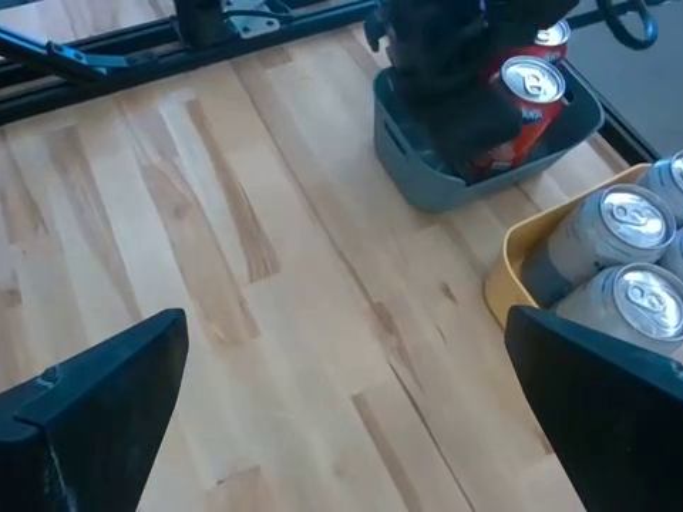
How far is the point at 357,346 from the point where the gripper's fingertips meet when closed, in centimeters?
29.9

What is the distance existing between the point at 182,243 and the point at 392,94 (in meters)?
0.24

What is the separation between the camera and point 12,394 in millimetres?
63

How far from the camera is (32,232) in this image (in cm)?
41.5

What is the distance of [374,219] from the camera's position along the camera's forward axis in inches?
18.26

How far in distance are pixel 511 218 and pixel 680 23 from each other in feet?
7.81

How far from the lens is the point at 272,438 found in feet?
1.19

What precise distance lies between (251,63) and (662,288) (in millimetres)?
468

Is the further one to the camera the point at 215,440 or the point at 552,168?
the point at 552,168

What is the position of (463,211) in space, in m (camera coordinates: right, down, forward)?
(0.123, -0.046, 0.479)

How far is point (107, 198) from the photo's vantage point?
441 mm

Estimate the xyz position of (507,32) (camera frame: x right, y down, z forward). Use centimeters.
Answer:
(11.4, -15.4, 32.2)

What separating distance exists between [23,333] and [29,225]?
10.8cm

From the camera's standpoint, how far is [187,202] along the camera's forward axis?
0.45 m

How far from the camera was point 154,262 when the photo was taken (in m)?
0.42

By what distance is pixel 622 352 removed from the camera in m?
0.08

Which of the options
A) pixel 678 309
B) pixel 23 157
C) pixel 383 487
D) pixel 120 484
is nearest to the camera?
pixel 120 484

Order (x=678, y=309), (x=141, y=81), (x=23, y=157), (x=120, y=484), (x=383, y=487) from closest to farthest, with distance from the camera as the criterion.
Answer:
1. (x=120, y=484)
2. (x=678, y=309)
3. (x=383, y=487)
4. (x=23, y=157)
5. (x=141, y=81)

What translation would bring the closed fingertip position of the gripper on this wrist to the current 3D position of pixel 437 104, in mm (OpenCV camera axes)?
(70, -136, 254)

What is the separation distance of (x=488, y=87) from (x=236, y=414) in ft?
1.06

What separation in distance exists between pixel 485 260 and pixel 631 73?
6.522 feet

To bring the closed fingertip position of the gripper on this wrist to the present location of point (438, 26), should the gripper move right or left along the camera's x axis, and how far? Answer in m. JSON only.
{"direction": "right", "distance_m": 0.063}

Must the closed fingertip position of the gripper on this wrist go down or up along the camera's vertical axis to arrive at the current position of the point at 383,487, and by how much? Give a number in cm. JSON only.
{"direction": "down", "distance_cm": 15.9}

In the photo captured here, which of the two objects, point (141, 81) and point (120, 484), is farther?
point (141, 81)

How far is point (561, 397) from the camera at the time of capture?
91mm

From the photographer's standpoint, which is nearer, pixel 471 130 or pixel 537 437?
pixel 471 130

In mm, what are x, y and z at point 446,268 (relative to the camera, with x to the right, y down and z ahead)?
(99, 11, 448)
